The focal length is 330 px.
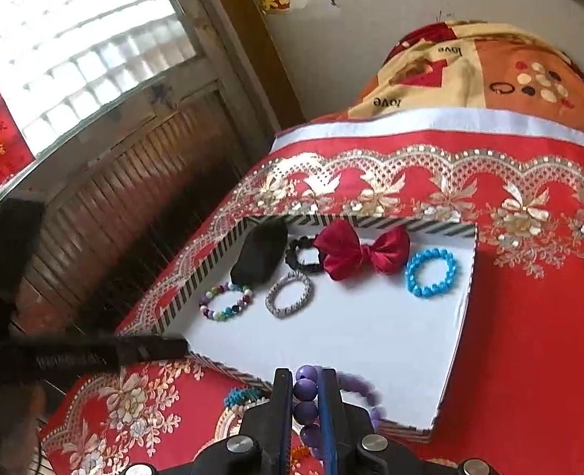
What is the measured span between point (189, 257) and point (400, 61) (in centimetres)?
61.1

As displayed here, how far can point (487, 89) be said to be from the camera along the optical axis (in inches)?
18.83

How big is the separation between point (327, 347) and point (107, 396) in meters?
0.31

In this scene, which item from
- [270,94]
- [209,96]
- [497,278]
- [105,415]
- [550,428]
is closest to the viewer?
[550,428]

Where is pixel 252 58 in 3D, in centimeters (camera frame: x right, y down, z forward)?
(-11.0, -51.3, 82.6)

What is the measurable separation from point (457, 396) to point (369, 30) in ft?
2.77

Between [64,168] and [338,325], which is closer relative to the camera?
[338,325]

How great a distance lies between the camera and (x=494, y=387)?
0.681 feet

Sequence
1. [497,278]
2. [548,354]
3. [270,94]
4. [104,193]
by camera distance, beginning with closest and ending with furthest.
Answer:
1. [548,354]
2. [497,278]
3. [104,193]
4. [270,94]

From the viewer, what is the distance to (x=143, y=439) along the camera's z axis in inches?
11.18

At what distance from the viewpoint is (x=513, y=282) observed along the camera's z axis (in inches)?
10.92

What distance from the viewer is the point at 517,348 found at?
22.4cm

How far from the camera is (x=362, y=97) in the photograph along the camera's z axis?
676 mm

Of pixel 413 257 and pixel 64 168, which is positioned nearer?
pixel 413 257

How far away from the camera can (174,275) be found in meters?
0.52

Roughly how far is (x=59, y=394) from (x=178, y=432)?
0.39 m

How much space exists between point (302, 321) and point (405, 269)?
125 millimetres

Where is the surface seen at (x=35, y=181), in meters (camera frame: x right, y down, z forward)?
(-0.445, -0.122, 0.443)

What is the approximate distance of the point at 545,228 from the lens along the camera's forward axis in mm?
312

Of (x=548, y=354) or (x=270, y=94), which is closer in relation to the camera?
(x=548, y=354)

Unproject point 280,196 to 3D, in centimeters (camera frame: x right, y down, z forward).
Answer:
(-2.1, -7.3, 58.4)

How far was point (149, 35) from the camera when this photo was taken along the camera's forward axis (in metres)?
0.60

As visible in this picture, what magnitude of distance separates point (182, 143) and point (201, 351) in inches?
20.64
